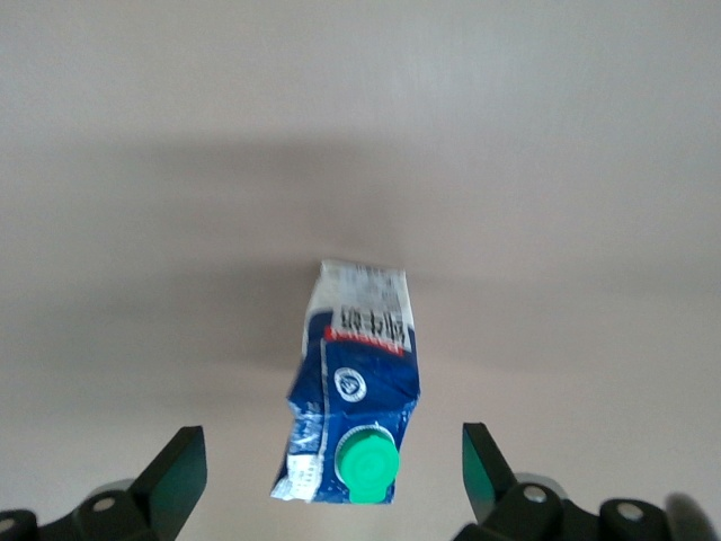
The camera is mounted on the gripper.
what is distance of the point at column 103, row 374 to the camera
(Unit: cm)
42.5
Distance of the point at column 592, row 485 from camera < 32 cm?
No.
Measure the point at column 261, row 211 to the point at column 644, row 40, straight line. (Unit: cm)
32.8
distance from camera to the point at column 652, row 63 in cm?
33.4
the depth at the point at column 261, row 211 in cm?
37.2
